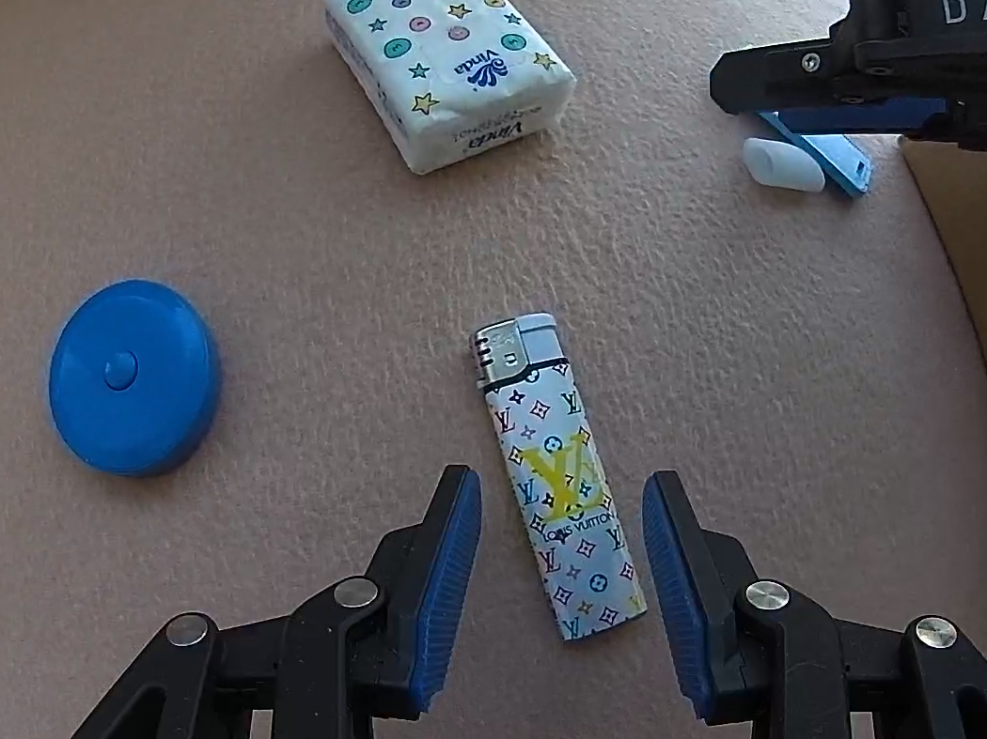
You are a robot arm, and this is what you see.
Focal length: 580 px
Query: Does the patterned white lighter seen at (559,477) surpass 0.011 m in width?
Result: Yes
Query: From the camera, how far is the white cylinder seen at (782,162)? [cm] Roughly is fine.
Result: 19 cm
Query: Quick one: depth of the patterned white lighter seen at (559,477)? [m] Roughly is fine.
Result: 0.13 m
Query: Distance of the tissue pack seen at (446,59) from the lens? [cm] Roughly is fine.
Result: 15 cm
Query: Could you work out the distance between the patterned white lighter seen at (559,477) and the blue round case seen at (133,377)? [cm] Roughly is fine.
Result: 11 cm
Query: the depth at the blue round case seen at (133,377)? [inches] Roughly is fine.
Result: 4 in
